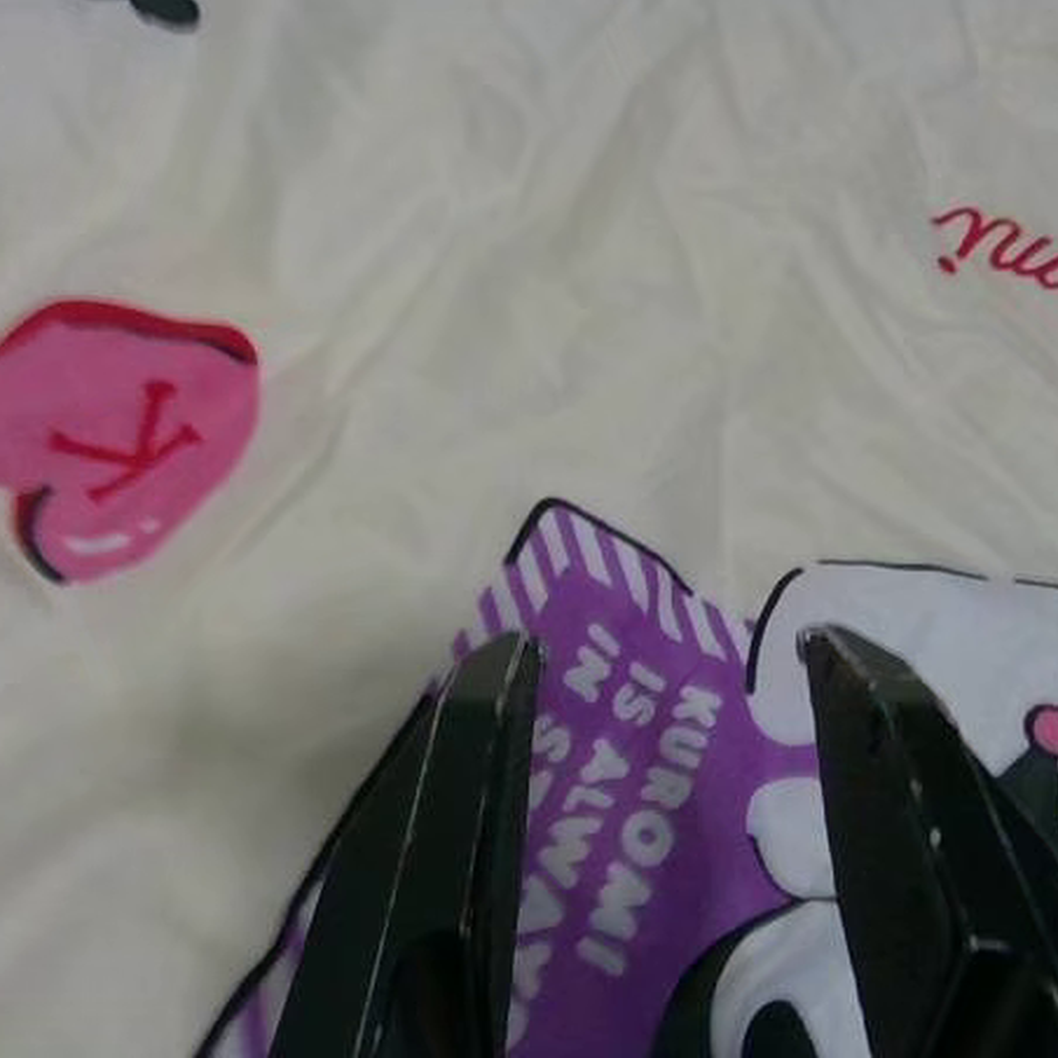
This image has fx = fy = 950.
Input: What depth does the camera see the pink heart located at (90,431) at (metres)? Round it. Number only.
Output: 0.17
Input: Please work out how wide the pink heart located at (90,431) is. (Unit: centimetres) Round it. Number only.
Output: 5
